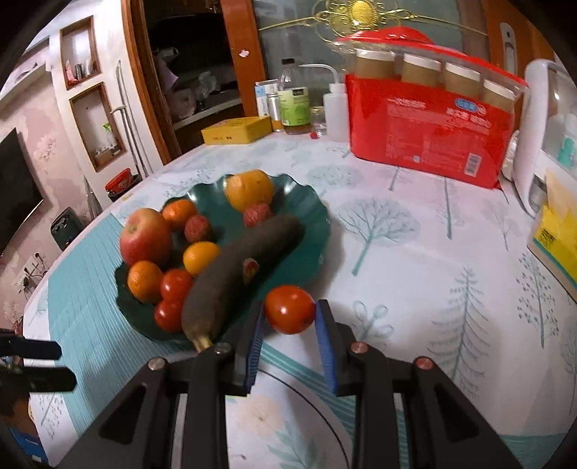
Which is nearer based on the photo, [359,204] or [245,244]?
[245,244]

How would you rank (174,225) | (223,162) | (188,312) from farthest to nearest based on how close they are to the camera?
(223,162) > (174,225) > (188,312)

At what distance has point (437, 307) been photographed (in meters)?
0.148

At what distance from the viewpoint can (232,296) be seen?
0.157m

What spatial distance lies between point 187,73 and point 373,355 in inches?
76.05

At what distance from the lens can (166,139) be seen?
39.63 inches

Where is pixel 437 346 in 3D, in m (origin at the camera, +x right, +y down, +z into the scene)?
(0.111, 0.073, 0.126)

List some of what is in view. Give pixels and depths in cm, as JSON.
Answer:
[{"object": "worktop", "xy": [414, 252], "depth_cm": 19.2}, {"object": "plate", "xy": [310, 231], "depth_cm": 20.9}, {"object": "tomato", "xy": [290, 309], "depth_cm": 11.1}]

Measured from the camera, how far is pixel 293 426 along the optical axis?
107mm

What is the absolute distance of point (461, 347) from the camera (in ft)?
0.390

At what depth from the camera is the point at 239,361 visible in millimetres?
72

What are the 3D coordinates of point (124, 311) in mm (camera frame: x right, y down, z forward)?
(-152, 58, 155)

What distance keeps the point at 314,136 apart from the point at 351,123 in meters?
0.150

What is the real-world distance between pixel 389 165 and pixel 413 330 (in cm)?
28.4

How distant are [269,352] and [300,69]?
54.9 centimetres

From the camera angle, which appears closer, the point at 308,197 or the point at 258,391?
the point at 258,391

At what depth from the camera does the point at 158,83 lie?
790mm

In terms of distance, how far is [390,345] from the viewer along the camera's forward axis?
137 mm
